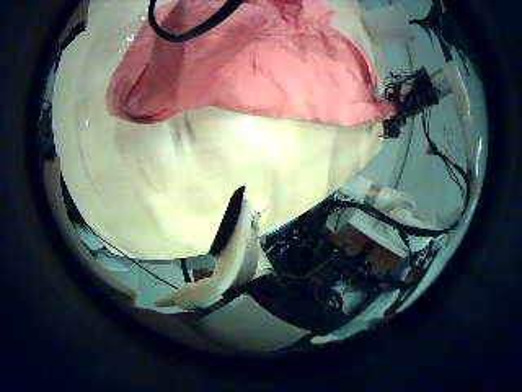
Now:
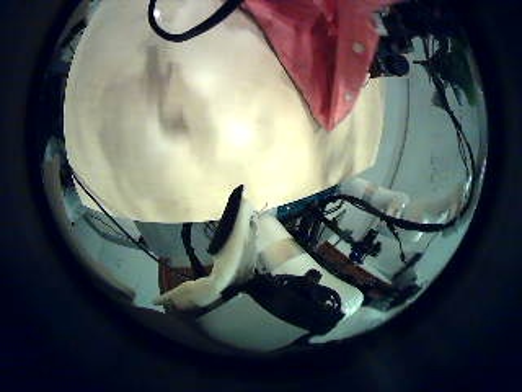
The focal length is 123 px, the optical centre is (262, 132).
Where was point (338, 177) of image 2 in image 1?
[329, 189]
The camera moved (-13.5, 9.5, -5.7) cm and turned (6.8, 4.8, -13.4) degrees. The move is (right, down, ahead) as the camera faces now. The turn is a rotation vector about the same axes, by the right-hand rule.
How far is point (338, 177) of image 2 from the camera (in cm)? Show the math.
Same point in image 1: (329, 189)
Lens distortion: too large to triangulate
Estimated depth ≈ 36.9 cm
